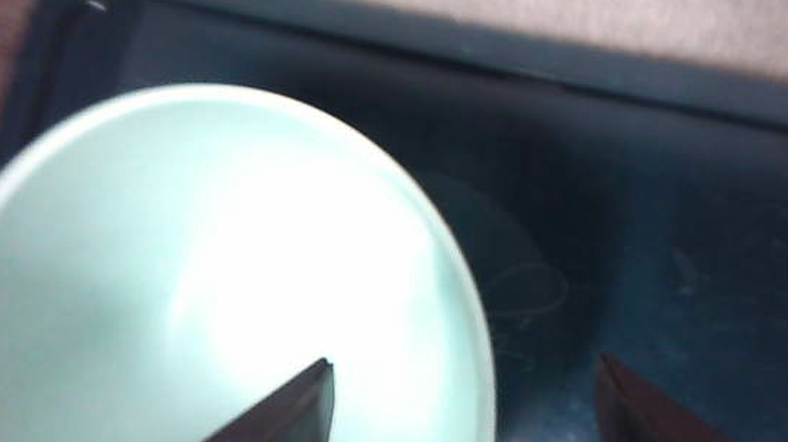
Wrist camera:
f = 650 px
### From where this photo was taken, how far away is the dark tray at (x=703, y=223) in cm? Roughly is fine. Leave out the unit.
16

### Q: Based on the wrist camera image, which vertical direction must the end effector shift to point directly at the dark tray?
up

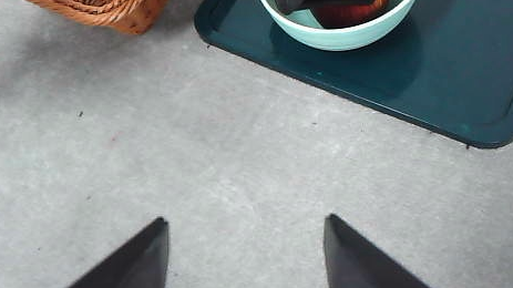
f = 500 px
### From where this photo was taken, how far away is the red apple at (x=335, y=17) in cm? Roughly is fine. Leave out the unit.
36

